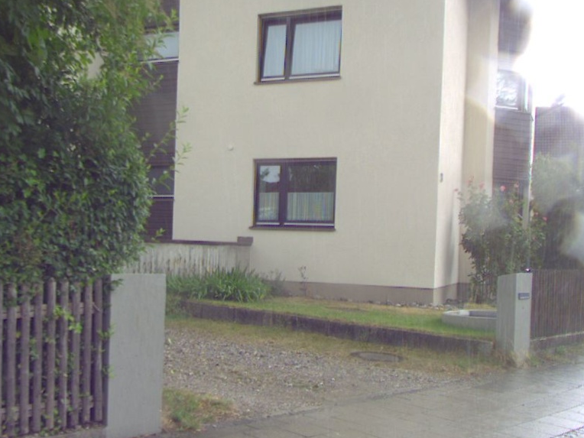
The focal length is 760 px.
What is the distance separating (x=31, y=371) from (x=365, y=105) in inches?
449

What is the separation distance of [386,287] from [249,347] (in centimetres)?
577

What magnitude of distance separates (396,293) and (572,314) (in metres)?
3.98

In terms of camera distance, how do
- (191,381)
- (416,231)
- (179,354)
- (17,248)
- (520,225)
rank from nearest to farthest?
(17,248) < (191,381) < (179,354) < (416,231) < (520,225)

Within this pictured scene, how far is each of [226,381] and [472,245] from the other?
9665 mm

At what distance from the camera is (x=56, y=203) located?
16.6 feet

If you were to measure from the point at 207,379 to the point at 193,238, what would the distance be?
20.2ft

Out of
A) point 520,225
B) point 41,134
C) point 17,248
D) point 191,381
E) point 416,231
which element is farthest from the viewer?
point 520,225

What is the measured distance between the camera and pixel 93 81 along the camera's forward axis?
17.6 feet

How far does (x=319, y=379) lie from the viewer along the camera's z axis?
8.06 meters

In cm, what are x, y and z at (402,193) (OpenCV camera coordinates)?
(208, -45, 1502)

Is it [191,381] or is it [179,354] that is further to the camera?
[179,354]

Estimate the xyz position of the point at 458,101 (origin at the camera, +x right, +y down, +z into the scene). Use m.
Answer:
(3.46, -2.37, 16.85)

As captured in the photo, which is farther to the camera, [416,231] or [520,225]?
[520,225]

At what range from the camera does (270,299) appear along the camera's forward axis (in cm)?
1314

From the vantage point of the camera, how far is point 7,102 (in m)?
4.89

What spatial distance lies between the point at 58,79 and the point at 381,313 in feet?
24.0

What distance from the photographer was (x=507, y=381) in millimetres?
8688

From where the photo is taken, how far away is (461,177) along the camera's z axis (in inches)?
699

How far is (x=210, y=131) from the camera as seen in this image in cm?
1635

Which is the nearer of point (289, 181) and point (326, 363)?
point (326, 363)

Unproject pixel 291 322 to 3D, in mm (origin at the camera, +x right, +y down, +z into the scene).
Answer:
(-16, 1487, 11376)

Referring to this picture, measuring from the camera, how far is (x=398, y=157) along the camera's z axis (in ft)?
49.4
